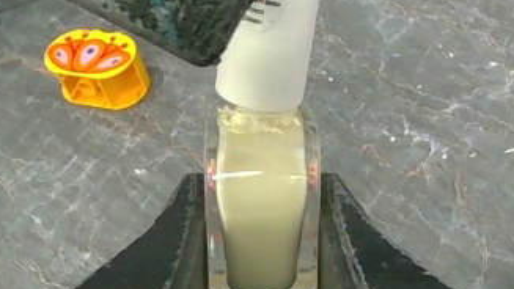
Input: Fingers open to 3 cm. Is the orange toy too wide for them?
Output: yes
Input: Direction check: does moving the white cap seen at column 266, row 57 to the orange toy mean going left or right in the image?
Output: left
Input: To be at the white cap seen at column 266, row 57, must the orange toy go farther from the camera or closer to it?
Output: closer
